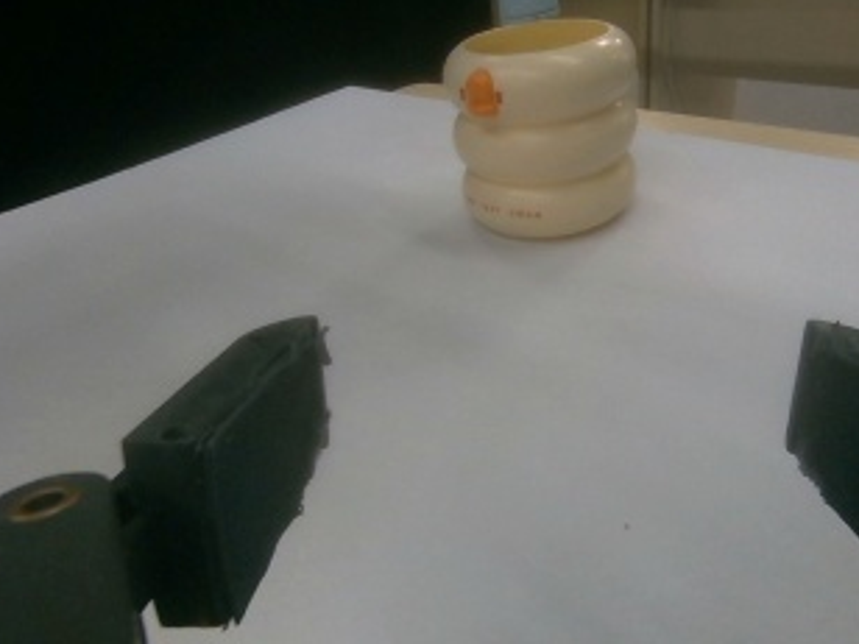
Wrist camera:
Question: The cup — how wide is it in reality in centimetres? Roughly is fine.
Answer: 9 centimeters

